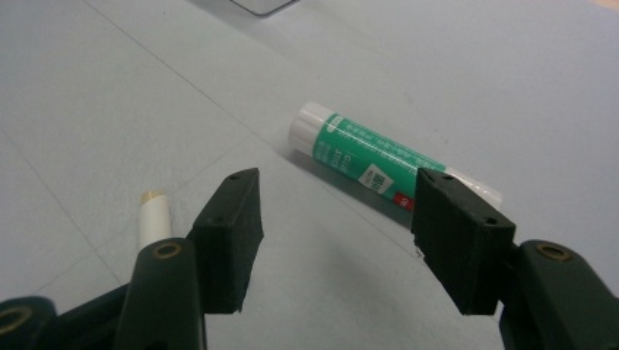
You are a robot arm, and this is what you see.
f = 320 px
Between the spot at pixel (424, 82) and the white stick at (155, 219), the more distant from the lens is the spot at pixel (424, 82).
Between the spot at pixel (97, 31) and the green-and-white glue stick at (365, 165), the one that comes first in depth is the green-and-white glue stick at (365, 165).
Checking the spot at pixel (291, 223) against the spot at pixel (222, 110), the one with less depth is the spot at pixel (291, 223).
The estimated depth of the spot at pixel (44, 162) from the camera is 15.9 centimetres.
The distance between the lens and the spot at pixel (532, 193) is 16.2 centimetres.
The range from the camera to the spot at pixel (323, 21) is 23.7 centimetres.
